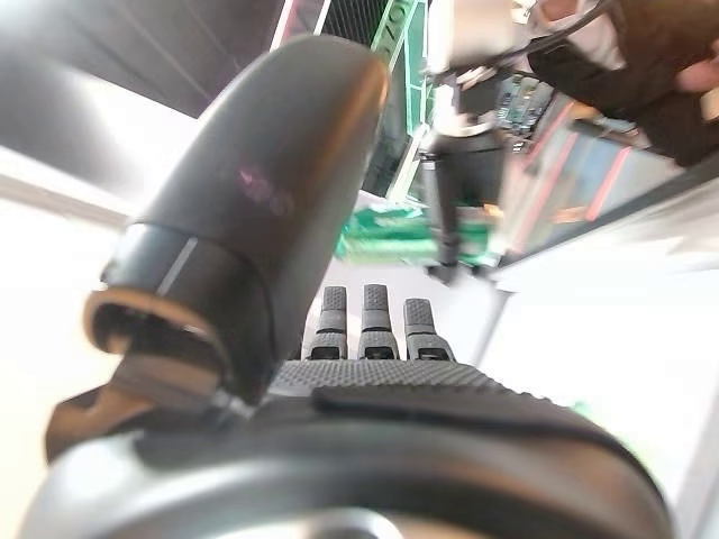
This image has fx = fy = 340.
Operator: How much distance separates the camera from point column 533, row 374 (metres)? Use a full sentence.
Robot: The distance from the camera to point column 533, row 374 is 0.751 m.
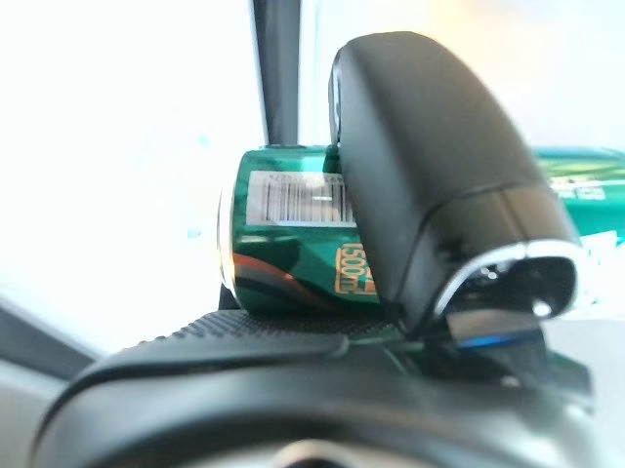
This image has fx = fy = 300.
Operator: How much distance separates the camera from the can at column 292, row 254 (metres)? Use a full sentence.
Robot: The distance from the camera to the can at column 292, row 254 is 0.080 m.
